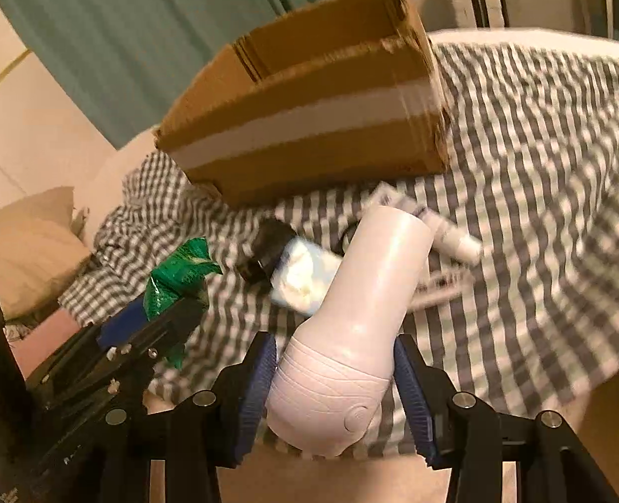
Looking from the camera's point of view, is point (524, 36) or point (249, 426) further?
point (524, 36)

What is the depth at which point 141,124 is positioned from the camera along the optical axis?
1011 millimetres

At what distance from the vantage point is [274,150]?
27.0cm

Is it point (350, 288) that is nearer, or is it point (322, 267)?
point (350, 288)

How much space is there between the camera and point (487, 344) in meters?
0.174

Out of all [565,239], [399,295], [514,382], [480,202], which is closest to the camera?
[399,295]

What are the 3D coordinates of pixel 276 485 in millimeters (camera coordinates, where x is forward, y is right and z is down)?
(189, -30, 181)

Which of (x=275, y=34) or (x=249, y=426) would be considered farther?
(x=275, y=34)

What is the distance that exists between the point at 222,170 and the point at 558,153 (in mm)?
333

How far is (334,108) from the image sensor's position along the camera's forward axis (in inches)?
8.71

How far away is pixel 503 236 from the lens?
8.26 inches

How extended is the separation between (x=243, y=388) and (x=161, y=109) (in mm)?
1331

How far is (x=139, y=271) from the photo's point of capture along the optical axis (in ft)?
1.240

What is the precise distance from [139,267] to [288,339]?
25.9 cm

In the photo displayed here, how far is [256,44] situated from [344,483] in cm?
52.4

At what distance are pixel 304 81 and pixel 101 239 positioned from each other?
1.381 feet

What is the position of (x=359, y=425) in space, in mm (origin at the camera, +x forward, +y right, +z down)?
(95, 17, 61)

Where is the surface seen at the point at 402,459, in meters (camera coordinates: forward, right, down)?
(0.164, 0.059, 0.139)

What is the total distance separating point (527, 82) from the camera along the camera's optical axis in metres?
0.264

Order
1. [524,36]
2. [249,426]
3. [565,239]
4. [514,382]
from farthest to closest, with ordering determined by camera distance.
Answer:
[524,36] > [565,239] > [514,382] > [249,426]

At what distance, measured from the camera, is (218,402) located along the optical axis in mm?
72

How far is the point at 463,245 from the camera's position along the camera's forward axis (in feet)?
0.698

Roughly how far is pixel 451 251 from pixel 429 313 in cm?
5.3
